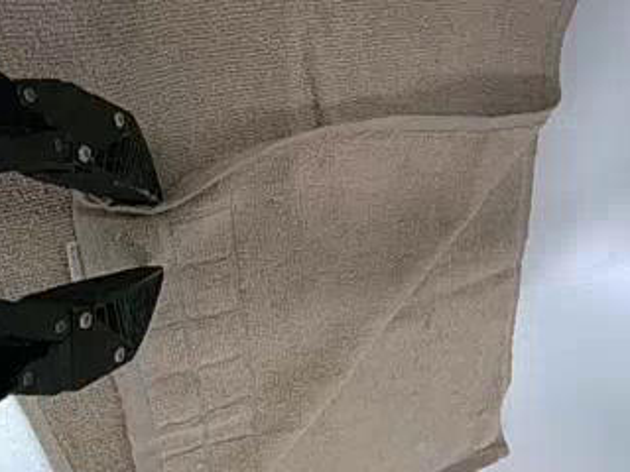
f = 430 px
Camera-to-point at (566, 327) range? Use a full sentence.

In camera coordinates, the point at (566, 327) has a depth of 15.3 inches.

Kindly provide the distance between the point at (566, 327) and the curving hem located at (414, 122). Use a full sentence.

The distance separating the point at (566, 327) and the curving hem located at (414, 122) is roughly 10.5 inches.

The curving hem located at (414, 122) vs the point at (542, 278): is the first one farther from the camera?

No

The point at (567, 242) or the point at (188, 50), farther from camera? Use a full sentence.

Between the point at (567, 242) and the point at (188, 50), the one lying at greater depth is the point at (567, 242).

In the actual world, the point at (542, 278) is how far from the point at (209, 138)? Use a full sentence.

In the real scene, the point at (542, 278) and the point at (209, 138) are separated by 11.3 inches, point to point.

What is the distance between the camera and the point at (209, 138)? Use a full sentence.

Relative to the camera, the point at (209, 138) sits at a depth of 8.0 inches.

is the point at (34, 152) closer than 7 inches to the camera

Yes

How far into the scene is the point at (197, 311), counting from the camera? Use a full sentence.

The camera is separated from the point at (197, 311) by 9.0 inches.

